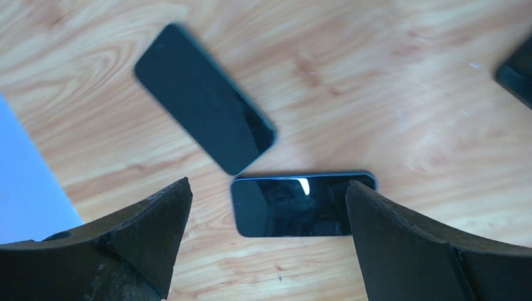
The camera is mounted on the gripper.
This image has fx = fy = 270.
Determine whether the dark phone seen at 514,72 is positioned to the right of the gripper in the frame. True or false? True.
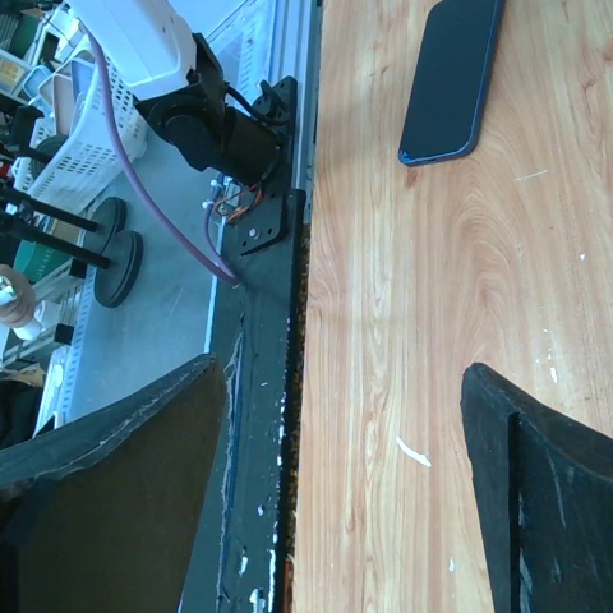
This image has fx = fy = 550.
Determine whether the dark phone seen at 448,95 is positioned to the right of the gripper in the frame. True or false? True.
